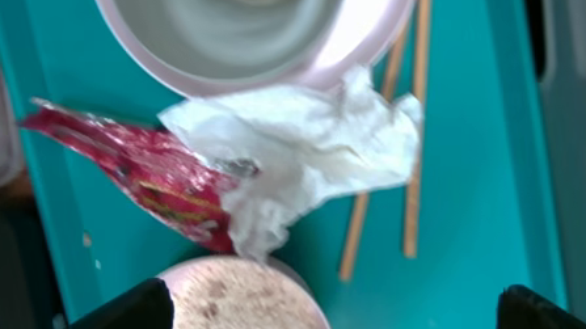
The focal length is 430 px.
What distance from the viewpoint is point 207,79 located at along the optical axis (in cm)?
21.5

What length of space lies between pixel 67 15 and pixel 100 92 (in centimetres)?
4.9

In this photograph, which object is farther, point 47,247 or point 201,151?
point 47,247

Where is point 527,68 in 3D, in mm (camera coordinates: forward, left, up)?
(231, -136, 55)

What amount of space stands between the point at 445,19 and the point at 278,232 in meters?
0.16

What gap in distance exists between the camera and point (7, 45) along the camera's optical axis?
0.851 ft

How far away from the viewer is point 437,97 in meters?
0.25

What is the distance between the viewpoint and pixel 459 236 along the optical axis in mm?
260

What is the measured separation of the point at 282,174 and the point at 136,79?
118 mm

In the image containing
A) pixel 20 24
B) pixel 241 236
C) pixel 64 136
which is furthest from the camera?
pixel 20 24

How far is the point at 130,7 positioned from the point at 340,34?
0.11m

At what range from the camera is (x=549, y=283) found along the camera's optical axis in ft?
0.82

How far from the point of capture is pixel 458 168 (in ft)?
0.84

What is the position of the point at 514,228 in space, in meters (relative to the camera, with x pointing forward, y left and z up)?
(0.257, -0.140, -0.041)

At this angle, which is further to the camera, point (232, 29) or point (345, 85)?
point (232, 29)

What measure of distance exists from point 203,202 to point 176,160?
3.0 cm

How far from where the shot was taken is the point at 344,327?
276 mm

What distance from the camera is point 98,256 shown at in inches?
11.23

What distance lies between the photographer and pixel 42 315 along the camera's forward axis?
0.27 m

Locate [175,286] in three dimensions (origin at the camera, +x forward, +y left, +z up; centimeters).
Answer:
(25.8, 6.8, -7.1)

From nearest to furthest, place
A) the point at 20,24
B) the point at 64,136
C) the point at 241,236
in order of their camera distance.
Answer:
the point at 241,236 → the point at 64,136 → the point at 20,24

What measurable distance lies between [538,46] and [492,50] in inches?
1.01

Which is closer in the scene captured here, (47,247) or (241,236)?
(241,236)
